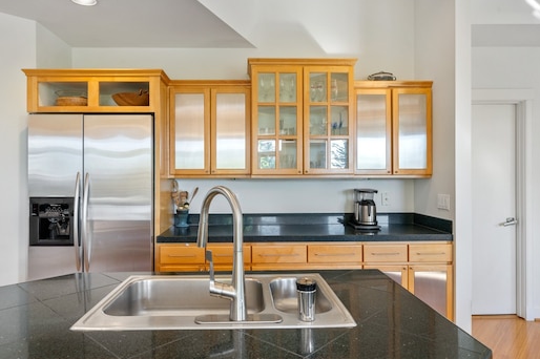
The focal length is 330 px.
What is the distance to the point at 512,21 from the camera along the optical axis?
111 inches

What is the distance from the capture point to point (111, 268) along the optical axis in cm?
241

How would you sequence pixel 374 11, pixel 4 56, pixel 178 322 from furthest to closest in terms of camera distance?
pixel 374 11, pixel 4 56, pixel 178 322

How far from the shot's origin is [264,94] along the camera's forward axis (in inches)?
110

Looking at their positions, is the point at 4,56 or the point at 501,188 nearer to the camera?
the point at 4,56

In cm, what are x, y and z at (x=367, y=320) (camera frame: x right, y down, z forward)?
(30, 45, 108)

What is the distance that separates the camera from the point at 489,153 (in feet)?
11.0

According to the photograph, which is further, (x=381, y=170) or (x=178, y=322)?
(x=381, y=170)

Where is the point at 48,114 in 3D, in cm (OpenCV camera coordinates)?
(-167, -49, 240)

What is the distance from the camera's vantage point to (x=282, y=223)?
3.15 m

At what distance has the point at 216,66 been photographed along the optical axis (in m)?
3.12

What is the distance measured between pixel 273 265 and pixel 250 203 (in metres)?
0.76

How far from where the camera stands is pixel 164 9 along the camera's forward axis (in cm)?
240

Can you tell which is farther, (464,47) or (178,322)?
(464,47)

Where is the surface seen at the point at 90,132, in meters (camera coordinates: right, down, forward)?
(-1.33, -0.35, 2.37)

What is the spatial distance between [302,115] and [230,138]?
0.64 m

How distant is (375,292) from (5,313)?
1322mm

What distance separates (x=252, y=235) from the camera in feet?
8.31

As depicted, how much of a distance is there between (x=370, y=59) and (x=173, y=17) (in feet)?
6.06

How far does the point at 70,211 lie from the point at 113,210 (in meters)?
0.32

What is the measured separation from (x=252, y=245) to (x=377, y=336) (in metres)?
1.61

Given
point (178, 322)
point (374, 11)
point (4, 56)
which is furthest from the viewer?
point (374, 11)

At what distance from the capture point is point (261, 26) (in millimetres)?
3127
